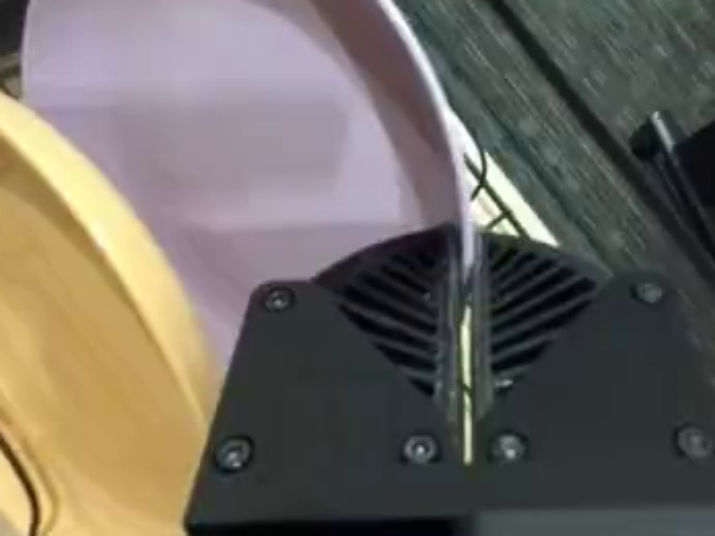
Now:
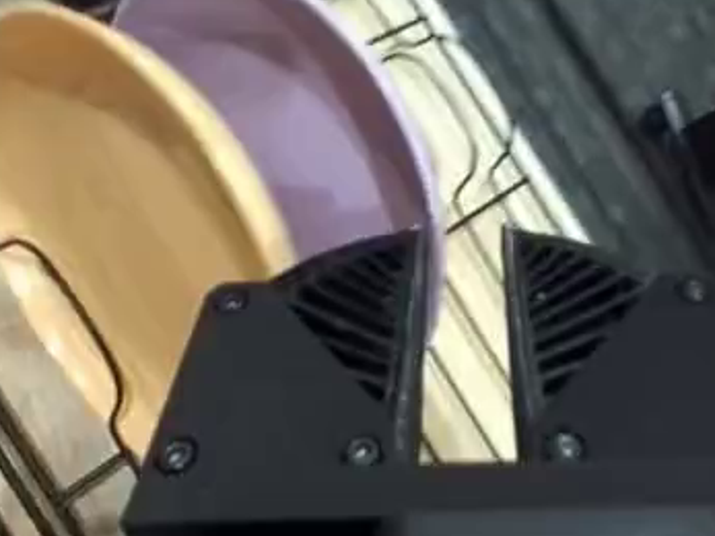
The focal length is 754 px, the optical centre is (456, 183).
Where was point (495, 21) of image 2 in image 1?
[474, 56]
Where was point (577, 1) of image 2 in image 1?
[556, 29]
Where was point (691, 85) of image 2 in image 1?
[679, 104]
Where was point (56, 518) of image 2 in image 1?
out of view
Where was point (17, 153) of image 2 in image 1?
out of view
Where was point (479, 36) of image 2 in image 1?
[459, 72]
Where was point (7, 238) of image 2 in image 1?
out of view
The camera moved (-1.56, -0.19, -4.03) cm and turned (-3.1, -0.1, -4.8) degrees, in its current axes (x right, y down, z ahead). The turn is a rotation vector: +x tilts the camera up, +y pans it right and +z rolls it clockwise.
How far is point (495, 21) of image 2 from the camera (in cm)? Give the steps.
Match in image 1: (474, 56)
Lens distortion: small
With the camera's turn undone = (474, 56) rotated by (3.1, 0.1, 4.8) degrees = (488, 16)
Disparity in x = 488 - 495 = -7 px, too small to triangulate
Depth by eye ≈ 158.4 cm
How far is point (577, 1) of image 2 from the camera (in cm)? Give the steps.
Match in image 1: (556, 29)
Lens distortion: small
With the camera's turn undone = (556, 29) rotated by (3.1, 0.1, 4.8) degrees = (573, -5)
Disparity in y = -5 - 1 = -6 px, too small to triangulate
Depth by eye ≈ 170.5 cm
